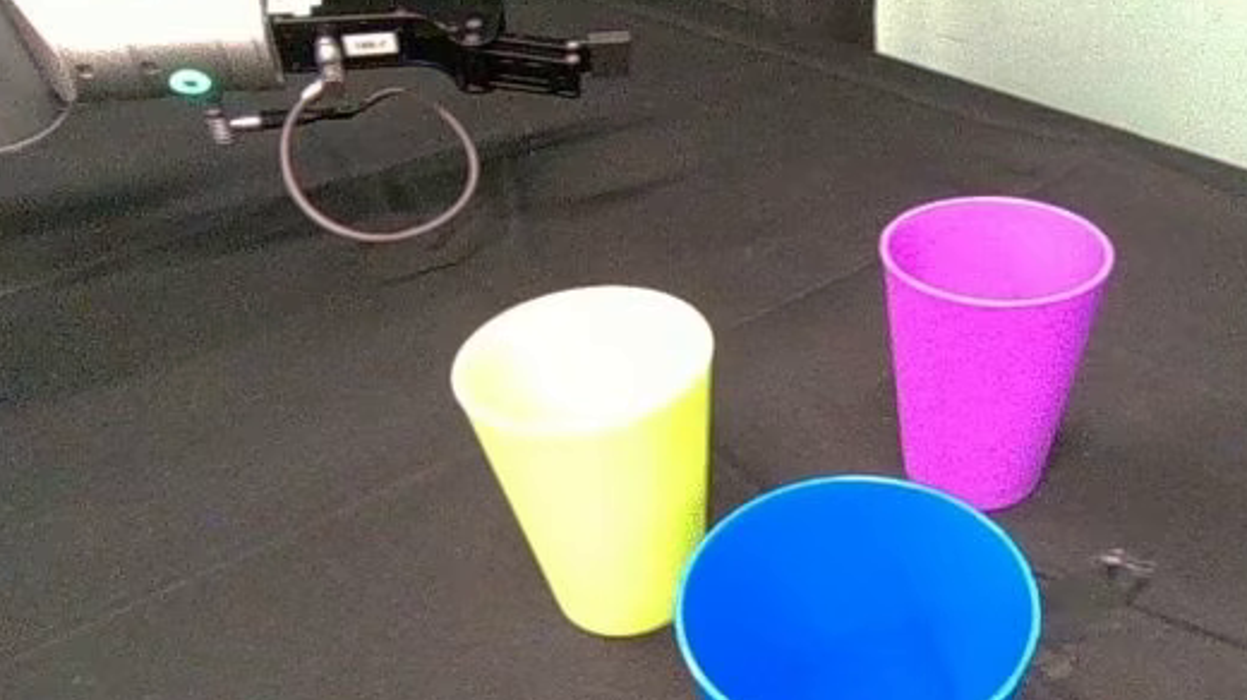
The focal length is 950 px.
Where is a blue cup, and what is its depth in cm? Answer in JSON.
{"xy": [857, 619], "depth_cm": 20.8}
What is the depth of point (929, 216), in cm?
28.8
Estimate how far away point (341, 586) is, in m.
0.289
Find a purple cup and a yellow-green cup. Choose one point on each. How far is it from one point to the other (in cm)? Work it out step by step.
Purple cup: pixel (996, 281), depth ≈ 30.1 cm
Yellow-green cup: pixel (581, 389), depth ≈ 26.1 cm
Offset in the image plane ≈ 13.0 cm
Depth offset = 30.1 - 26.1 = 4.0 cm
Straight-line distance = √(offset in the image plane² + depth offset²) = √(13.0² + 4.0²) = 13.6 cm
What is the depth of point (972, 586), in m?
0.186
